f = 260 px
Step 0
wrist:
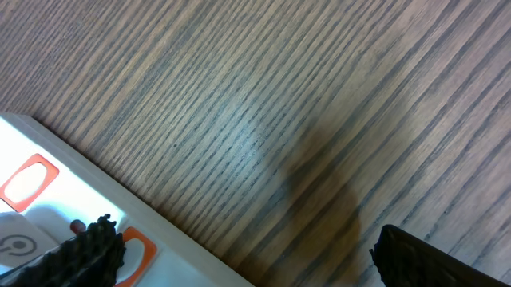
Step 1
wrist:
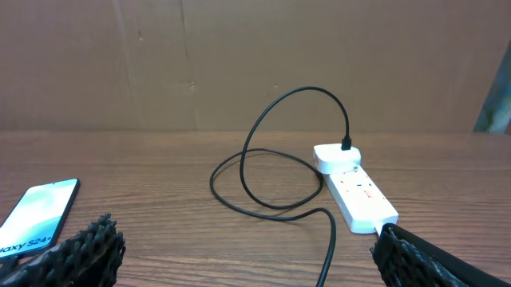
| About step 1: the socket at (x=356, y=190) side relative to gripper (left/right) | Right. |
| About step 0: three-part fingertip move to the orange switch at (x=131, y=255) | 4.8cm left, then 1.2cm down, then 0.2cm forward. |
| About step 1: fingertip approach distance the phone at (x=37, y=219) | 20.7cm. |
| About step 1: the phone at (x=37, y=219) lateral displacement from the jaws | 30.1cm left. |
